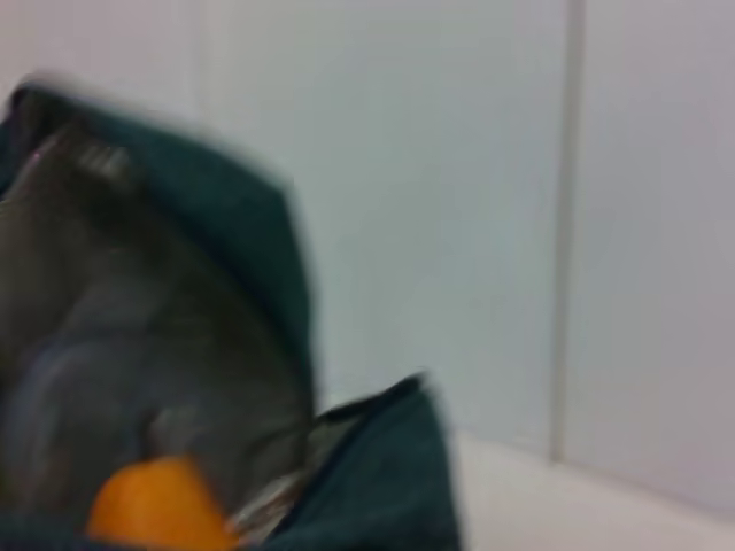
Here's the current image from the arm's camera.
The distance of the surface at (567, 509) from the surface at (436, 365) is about thirteen centimetres.
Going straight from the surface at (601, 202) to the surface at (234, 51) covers thirty-five centimetres.
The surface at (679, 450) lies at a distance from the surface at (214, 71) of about forty-eight centimetres.
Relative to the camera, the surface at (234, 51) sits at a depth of sixty centimetres.
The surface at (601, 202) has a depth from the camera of forty-one centimetres.
